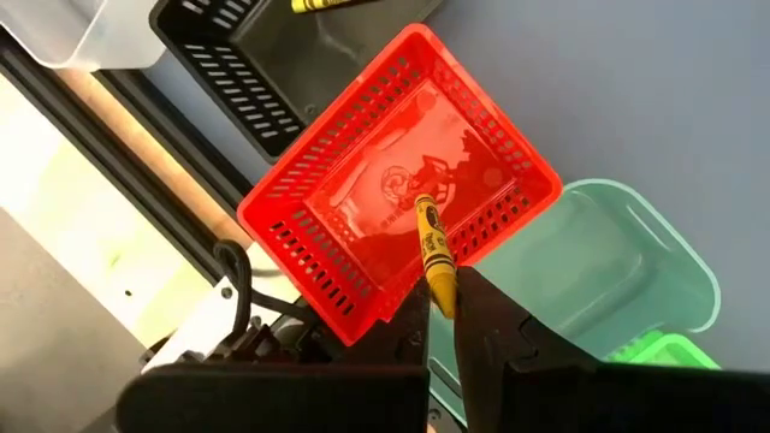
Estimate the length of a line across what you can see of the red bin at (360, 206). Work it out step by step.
True span ≈ 15.0 cm
Edge pixels: (291, 279), (493, 103)
Span in pixels = √((493 - 291)² + (279 - 103)²) = 268 px
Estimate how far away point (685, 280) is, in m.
0.22
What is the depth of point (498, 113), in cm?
18.9
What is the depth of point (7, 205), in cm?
33.6
